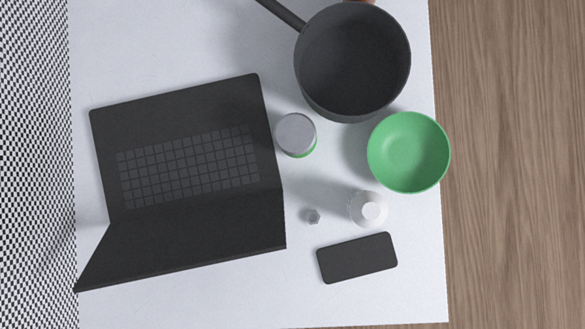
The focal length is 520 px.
Tell me the depth offset from the bottle located at 367,209 to the pot located at 348,59. Round it.
Answer: about 0.15 metres
Need the farther of the surface at 405,127 and the surface at 435,104 from the camera.
Answer: the surface at 435,104
i need the depth for the bowl located at 409,153
Round it.
Answer: about 0.98 metres
How far is the surface at 271,201 from where the picture was taken? Round it.
Answer: about 0.93 metres
